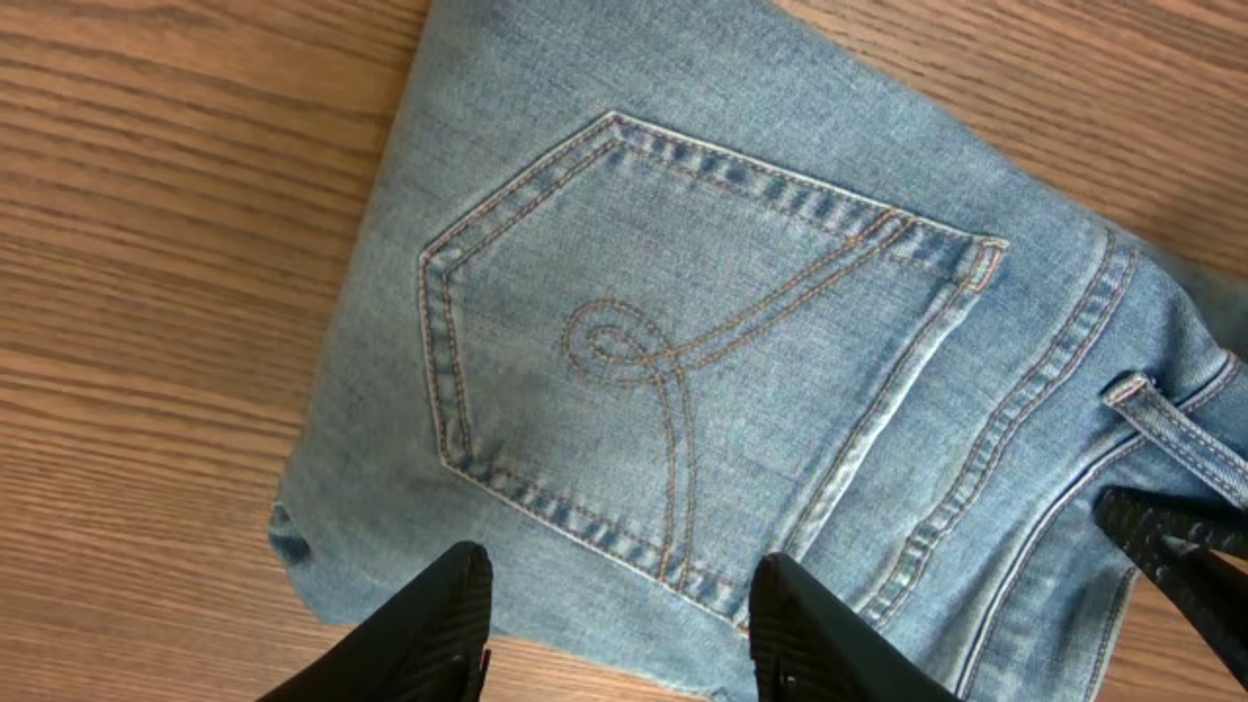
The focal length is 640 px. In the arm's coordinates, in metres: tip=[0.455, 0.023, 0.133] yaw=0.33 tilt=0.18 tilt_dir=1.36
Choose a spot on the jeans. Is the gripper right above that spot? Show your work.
Jeans: at (734, 332)
Going straight down, the gripper lands at: (587, 327)
Gap right in the image ≈ 0.043 m
Gap up in the image ≈ 0.009 m
Image right, in the arm's axes = (cos(yaw), sin(yaw)) = (cos(0.33), sin(0.33)) = (0.946, 0.324)
Image up, in the arm's axes = (-sin(yaw), cos(yaw)) = (-0.324, 0.946)
Move = gap right * image right + gap up * image up = 0.043 * (0.946, 0.324) + 0.009 * (-0.324, 0.946) = (0.038, 0.022) m
Goal = tip + move = (0.455, 0.023) + (0.038, 0.022) = (0.493, 0.045) m
Length of the move = sqrt(0.038^2 + 0.022^2) = 0.044 m
Lined up (within 0.02 m)? 0.044 >= 0.02, so no
